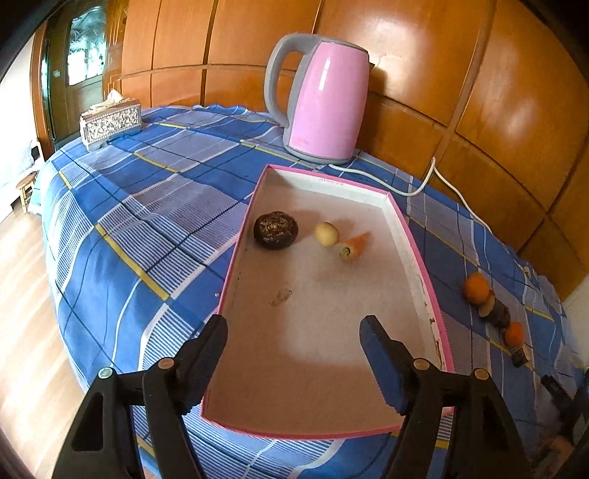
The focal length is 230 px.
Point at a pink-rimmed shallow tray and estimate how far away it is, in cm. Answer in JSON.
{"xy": [416, 254], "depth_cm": 22.3}
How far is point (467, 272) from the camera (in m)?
0.282
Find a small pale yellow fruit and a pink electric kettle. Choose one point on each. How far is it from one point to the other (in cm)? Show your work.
Small pale yellow fruit: pixel (327, 233), depth ≈ 22.5 cm
Pink electric kettle: pixel (324, 100), depth ≈ 30.4 cm
Gap in the image plane ≈ 23.4 cm
Depth gap = 30.4 - 22.5 = 7.9 cm
Distance = √(gap in the image plane² + depth gap²) = √(23.4² + 7.9²) = 24.7 cm
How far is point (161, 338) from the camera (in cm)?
14.9
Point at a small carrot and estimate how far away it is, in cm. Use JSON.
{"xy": [353, 246], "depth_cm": 21.9}
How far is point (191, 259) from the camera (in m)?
0.197
